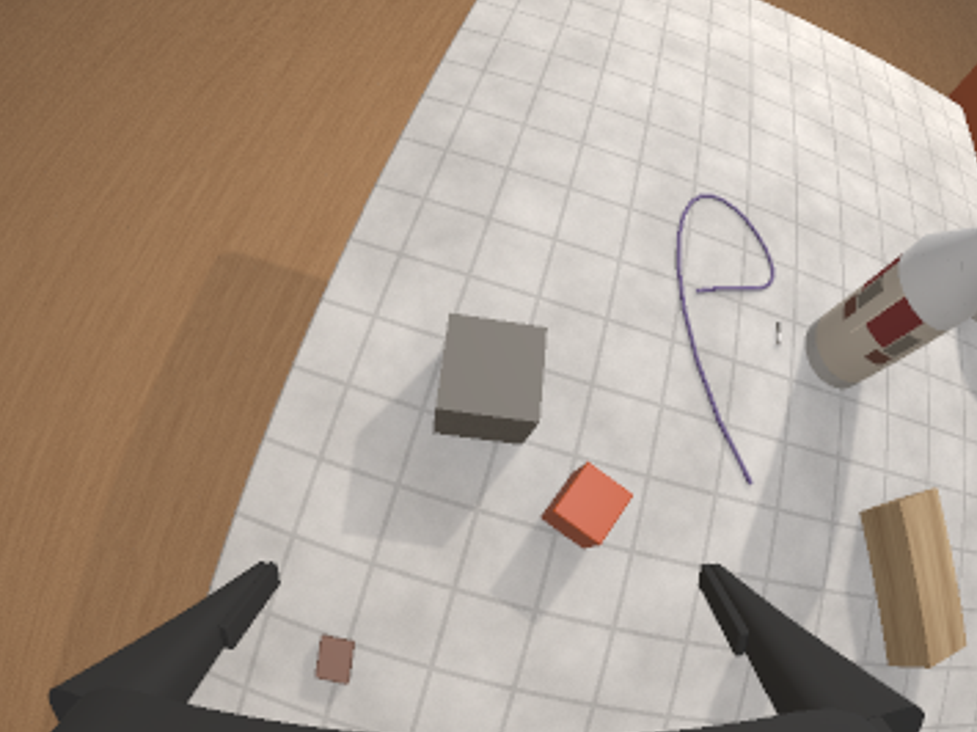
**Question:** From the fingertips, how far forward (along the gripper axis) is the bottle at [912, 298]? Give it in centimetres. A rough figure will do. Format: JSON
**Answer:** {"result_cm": 18}

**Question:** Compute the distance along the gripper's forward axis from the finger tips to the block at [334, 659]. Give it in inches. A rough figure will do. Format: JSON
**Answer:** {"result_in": 5}

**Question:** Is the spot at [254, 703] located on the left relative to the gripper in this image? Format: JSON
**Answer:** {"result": true}

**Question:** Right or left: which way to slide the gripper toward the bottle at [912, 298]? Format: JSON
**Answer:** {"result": "right"}

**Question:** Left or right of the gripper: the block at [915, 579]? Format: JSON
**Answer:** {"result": "right"}

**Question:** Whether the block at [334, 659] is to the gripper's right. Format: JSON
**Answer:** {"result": false}

